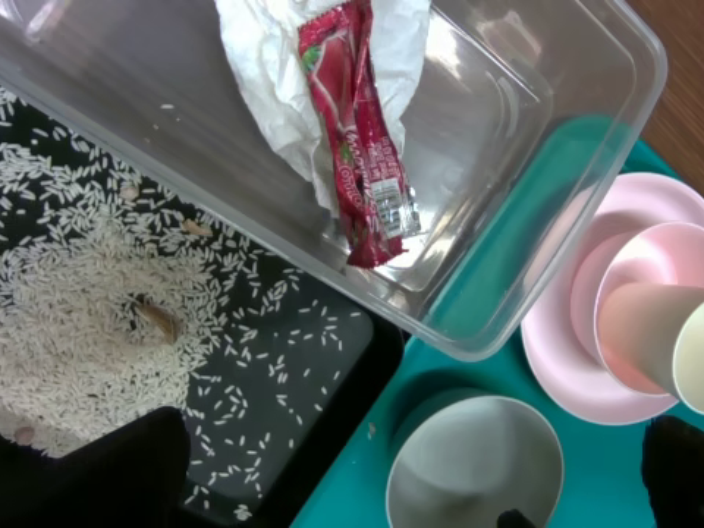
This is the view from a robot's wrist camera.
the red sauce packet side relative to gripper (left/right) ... Left.
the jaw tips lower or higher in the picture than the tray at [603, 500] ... Higher.
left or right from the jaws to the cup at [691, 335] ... Right.
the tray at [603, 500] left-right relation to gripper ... Right.
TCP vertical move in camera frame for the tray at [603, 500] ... Down.
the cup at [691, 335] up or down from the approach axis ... Down.
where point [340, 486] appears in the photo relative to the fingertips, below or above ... Below.
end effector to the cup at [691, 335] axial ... 6 inches.
